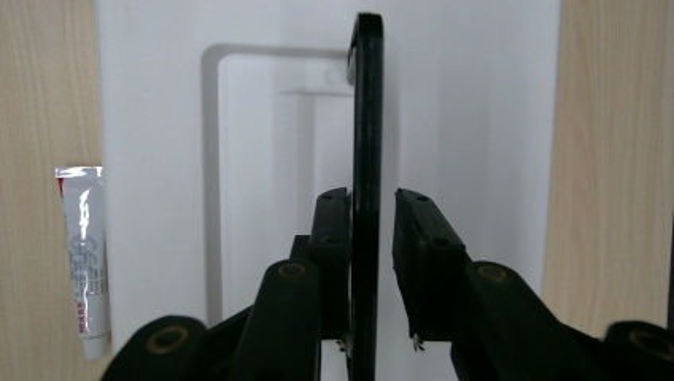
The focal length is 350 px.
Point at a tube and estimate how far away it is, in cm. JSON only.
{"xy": [80, 178], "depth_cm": 24.0}
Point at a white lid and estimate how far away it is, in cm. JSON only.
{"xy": [94, 343], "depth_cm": 24.1}
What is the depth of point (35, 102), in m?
0.23
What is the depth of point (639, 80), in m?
0.32
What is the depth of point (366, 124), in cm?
8.8
